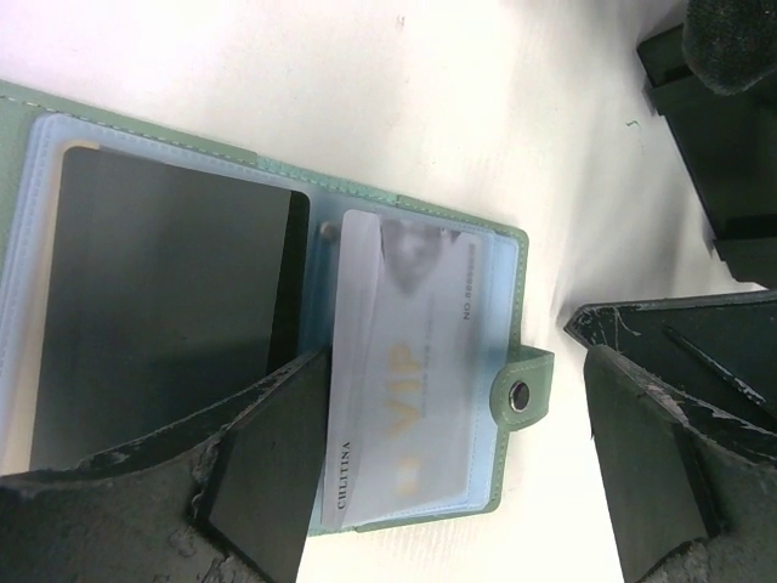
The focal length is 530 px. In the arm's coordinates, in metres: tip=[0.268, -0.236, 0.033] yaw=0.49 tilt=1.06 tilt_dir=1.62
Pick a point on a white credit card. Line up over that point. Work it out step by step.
White credit card: at (406, 395)
Going straight down, the gripper lands at: (430, 355)
Gap right in the image ≈ -0.008 m
Gap up in the image ≈ -0.011 m
Image right, in the arm's axes = (cos(yaw), sin(yaw)) = (cos(0.49), sin(0.49)) = (0.882, 0.471)
Image up, in the arm's axes = (-sin(yaw), cos(yaw)) = (-0.471, 0.882)
Move = gap right · image right + gap up · image up = -0.008 · (0.882, 0.471) + (-0.011) · (-0.471, 0.882) = (-0.002, -0.013) m
Target = tip + move = (0.268, -0.236) + (-0.002, -0.013) = (0.266, -0.249) m
Distance to move = √((-0.002)² + (-0.013)²) = 0.013 m
Lined up already (within 0.02 m)? 0.013 < 0.02, so yes
